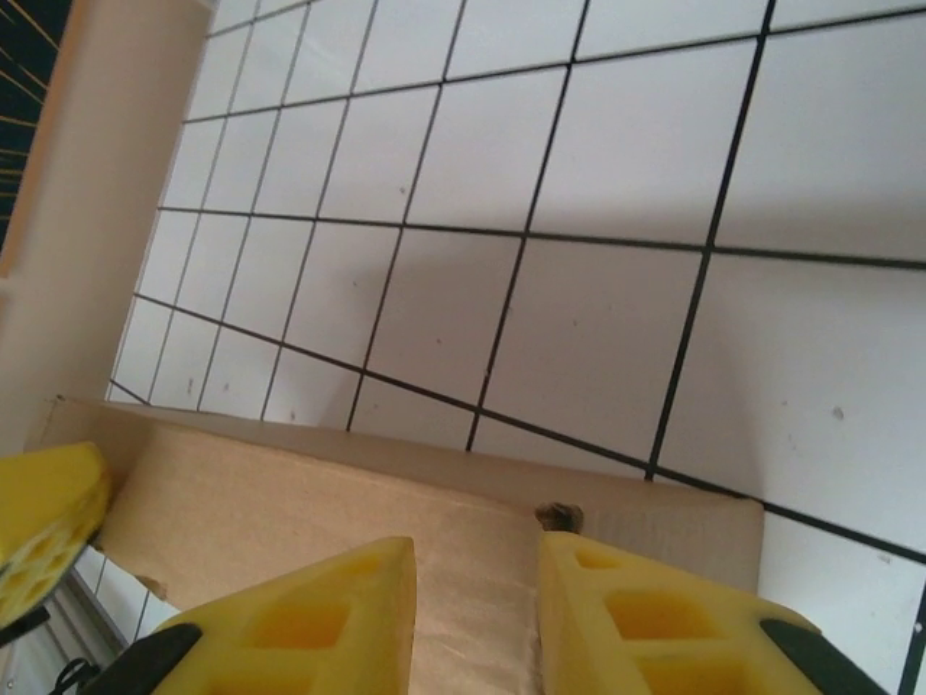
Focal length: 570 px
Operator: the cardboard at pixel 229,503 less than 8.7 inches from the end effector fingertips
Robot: yes
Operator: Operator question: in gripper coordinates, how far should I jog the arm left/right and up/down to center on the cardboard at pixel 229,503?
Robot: left by 2.8 inches / down by 1.7 inches
